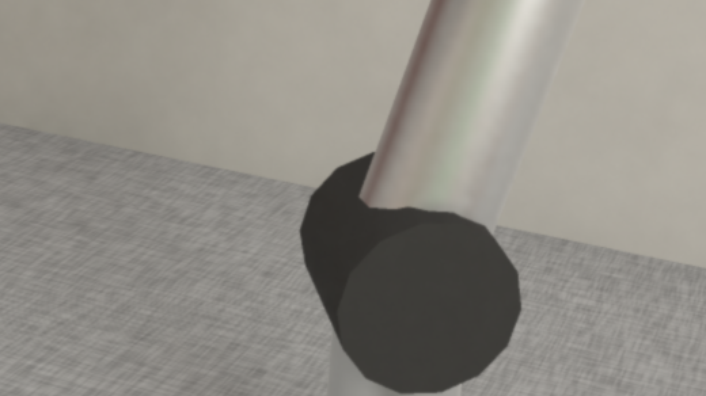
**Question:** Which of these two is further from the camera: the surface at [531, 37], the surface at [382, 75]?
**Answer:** The surface at [382, 75].

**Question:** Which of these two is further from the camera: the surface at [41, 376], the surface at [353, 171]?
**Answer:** The surface at [41, 376].

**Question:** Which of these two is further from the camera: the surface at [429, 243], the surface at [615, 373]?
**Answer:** The surface at [615, 373].

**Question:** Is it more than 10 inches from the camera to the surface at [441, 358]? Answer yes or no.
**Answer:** Yes.

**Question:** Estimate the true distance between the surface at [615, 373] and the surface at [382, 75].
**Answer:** 13.9 inches.

